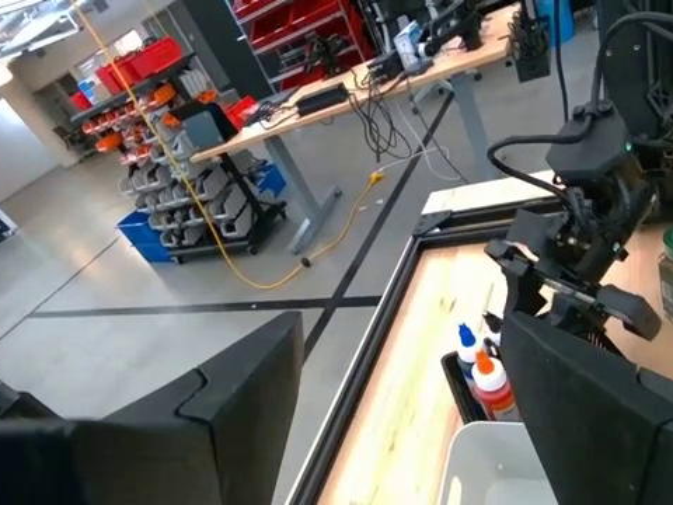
please estimate depth for point [131, 135]
Give it in m. From the look of it, point [131, 135] is 3.0 meters from the camera.
How far away does point [55, 39] sit from the point where this was shot in m? The scene depth at point [55, 39] is 5.2 meters.
Estimate the camera's range to point [94, 199]. Give it in m. Point [94, 199] lies at roughly 5.8 meters from the camera.
What's the distance from my viewpoint to point [247, 229] in m? Measured from the camera, point [247, 229] is 3.1 meters away.
What's the range from the camera to point [182, 357] in m? The distance from the camera to point [182, 357] comes out to 2.5 meters.
Tell me the distance from the camera to point [460, 469]. Give it in m. In this image, the depth of point [460, 469] is roughly 0.4 meters.
